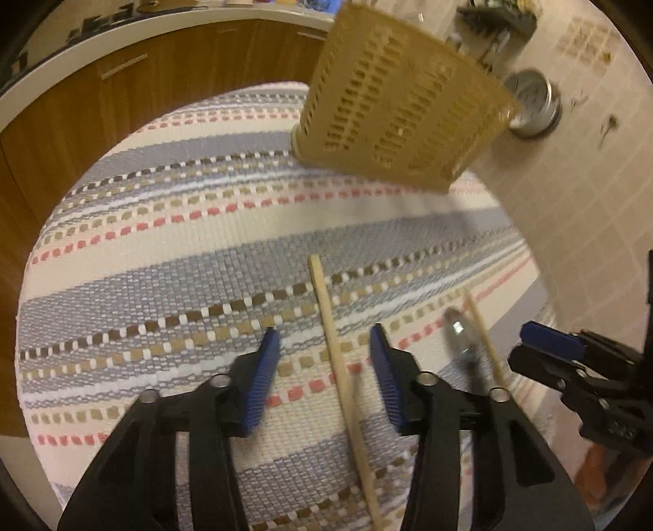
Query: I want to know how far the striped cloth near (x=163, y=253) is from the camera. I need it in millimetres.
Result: 132 mm
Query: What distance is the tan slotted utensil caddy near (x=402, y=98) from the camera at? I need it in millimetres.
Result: 151 mm
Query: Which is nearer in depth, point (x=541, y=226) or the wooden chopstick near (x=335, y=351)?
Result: the wooden chopstick near (x=335, y=351)
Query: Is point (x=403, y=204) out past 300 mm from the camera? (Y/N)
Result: N
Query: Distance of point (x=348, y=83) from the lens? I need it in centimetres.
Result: 14.1 cm
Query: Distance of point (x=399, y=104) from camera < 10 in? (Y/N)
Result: Y
